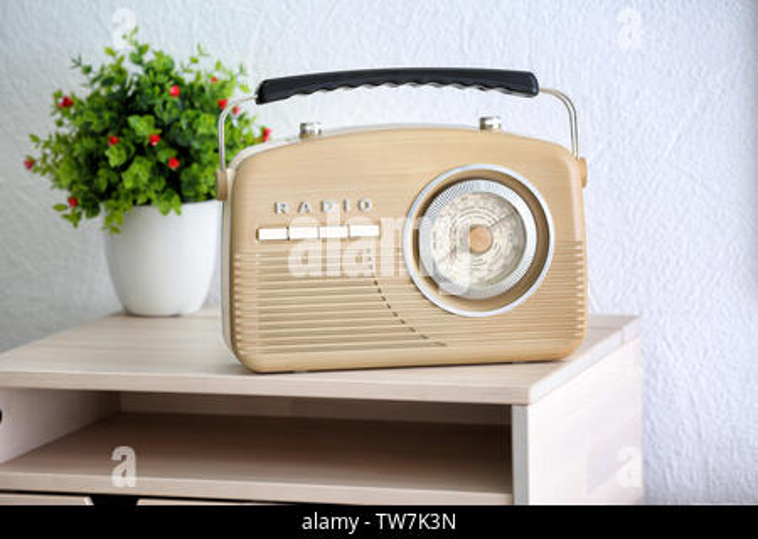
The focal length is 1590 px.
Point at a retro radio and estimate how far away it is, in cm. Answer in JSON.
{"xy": [403, 238], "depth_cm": 120.6}
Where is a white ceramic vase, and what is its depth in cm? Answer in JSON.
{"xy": [165, 258], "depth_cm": 146.0}
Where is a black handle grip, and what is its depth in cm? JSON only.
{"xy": [401, 78], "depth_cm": 124.2}
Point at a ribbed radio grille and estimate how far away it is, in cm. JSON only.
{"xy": [383, 307], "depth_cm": 120.6}
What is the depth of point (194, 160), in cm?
144.5
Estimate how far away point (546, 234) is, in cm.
122.2
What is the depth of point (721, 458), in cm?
146.6
